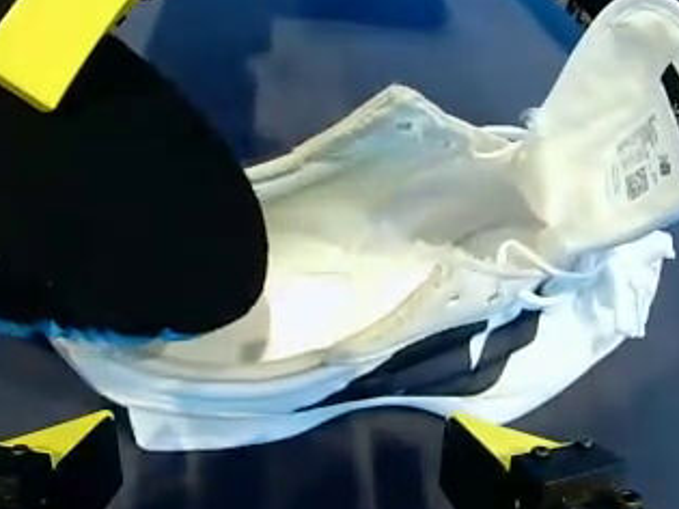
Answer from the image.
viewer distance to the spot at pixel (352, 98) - 29.9 cm
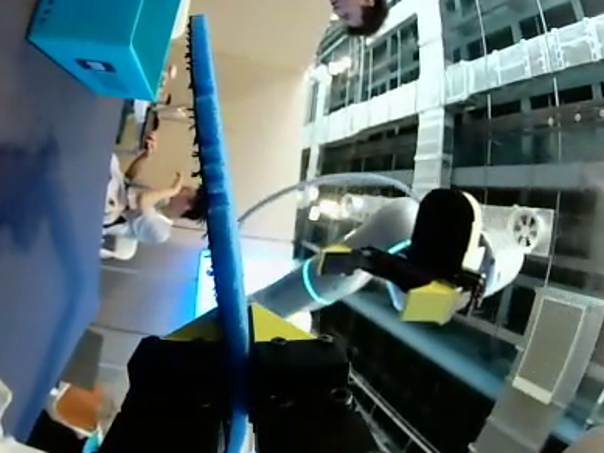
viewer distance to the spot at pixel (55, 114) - 38.2 cm
